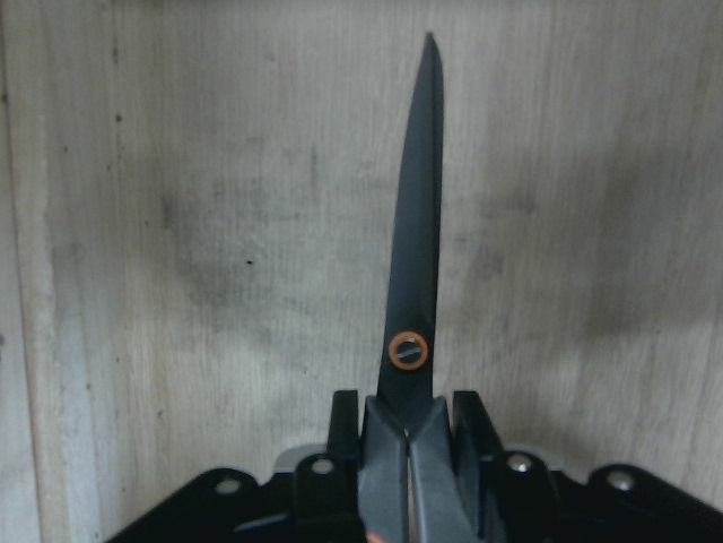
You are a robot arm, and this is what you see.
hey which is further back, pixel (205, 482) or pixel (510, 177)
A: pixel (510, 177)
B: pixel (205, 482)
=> A
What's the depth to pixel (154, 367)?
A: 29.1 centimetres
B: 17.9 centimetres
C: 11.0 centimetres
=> B
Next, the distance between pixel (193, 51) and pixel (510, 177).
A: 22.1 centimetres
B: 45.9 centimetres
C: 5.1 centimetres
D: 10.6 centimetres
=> D
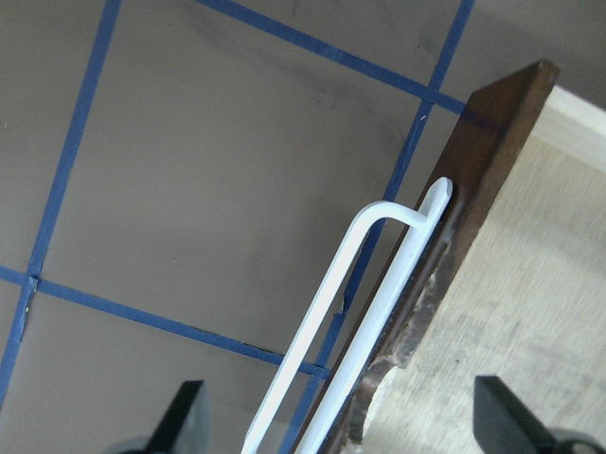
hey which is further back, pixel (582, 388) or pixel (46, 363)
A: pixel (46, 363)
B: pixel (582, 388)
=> A
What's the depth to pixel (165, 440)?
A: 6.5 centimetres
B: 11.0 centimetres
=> B
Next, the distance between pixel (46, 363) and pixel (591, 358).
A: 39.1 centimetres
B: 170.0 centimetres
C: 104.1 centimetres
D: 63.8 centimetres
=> A
